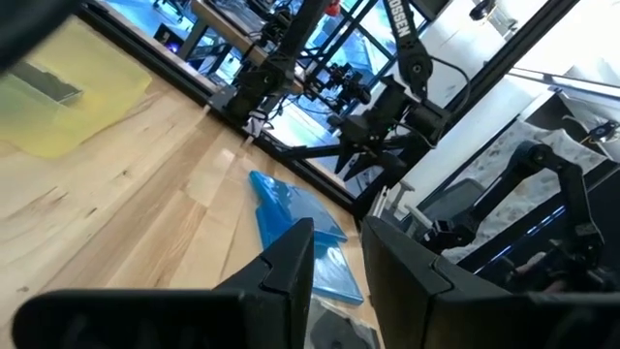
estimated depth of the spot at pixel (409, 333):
0.068 m.
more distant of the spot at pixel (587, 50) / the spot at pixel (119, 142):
The spot at pixel (587, 50).
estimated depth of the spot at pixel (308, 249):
0.082 m.
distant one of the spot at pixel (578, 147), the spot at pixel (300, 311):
The spot at pixel (578, 147).
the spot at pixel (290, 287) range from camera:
0.061 m.
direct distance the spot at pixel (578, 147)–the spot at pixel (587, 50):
1.649 m.
